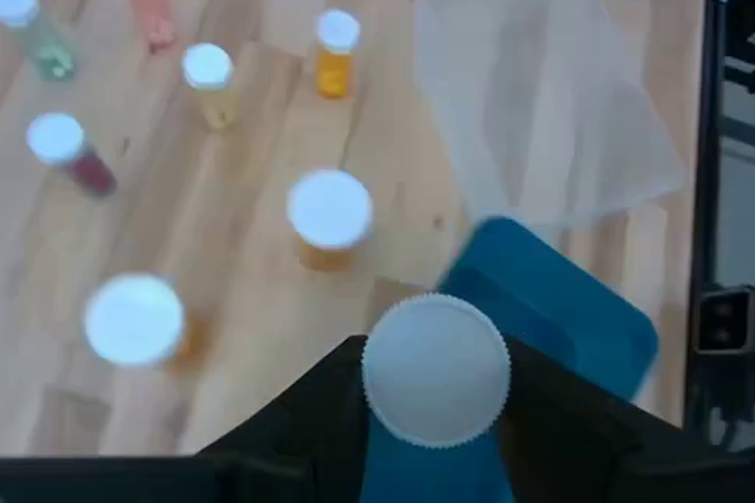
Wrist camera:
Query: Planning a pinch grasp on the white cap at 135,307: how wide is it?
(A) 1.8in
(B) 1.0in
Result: (A)
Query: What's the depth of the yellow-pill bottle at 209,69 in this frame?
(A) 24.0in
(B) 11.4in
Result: (B)
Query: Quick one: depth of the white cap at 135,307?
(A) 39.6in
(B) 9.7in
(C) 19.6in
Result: (B)
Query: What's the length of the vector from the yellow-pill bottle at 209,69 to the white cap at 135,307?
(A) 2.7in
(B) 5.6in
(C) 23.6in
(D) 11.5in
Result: (B)
